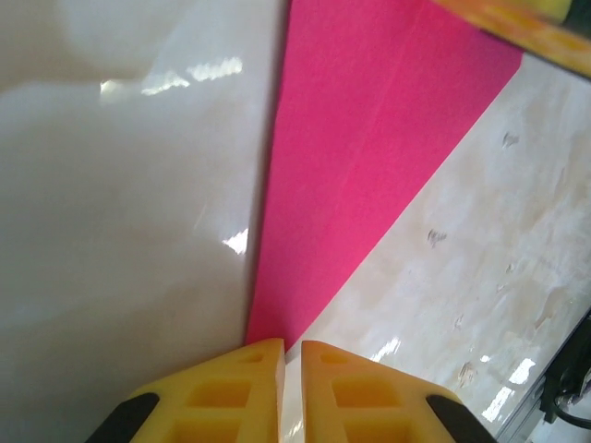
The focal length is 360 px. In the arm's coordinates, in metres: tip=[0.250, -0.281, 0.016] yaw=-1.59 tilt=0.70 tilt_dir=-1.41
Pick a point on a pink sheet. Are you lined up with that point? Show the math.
Pink sheet: pixel (389, 78)
Spot straight below the gripper: (287, 352)
Gap right in the image ≈ 0.031 m
Gap up in the image ≈ 0.068 m
Image right, in the arm's axes = (cos(yaw), sin(yaw)) = (cos(-1.59), sin(-1.59)) = (-0.019, -1.000)
Image up, in the arm's axes = (-sin(yaw), cos(yaw)) = (1.000, -0.019)
Move = gap right × image right + gap up × image up = 0.031 × (-0.019, -1.000) + 0.068 × (1.000, -0.019) = (0.067, -0.032) m
New position = tip + move = (0.250, -0.281) + (0.067, -0.032) = (0.317, -0.313) m
Length of the move = √(0.067² + (-0.032)²) = 0.074 m
Lined up (within 0.02 m)? 0.074 ≥ 0.02, so no
